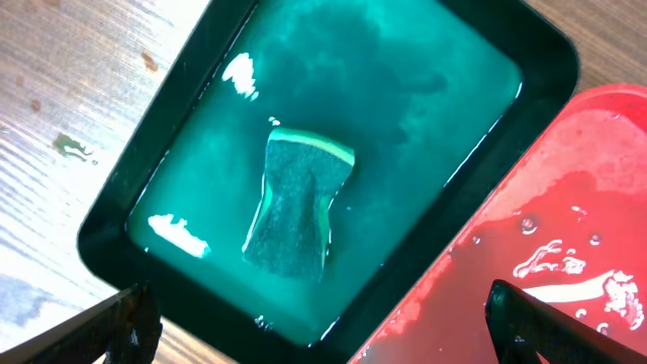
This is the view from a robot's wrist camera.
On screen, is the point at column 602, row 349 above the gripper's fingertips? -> No.
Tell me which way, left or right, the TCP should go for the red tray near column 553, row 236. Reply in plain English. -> In the photo, the red tray is found to the right of the gripper.
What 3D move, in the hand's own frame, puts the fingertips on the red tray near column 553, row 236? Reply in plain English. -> Measured from the fingertips in the gripper's frame, the red tray near column 553, row 236 lies 16.5 cm right, 6.5 cm down and 12.3 cm forward.
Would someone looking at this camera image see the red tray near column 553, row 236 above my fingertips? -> Yes.
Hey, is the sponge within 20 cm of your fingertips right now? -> yes
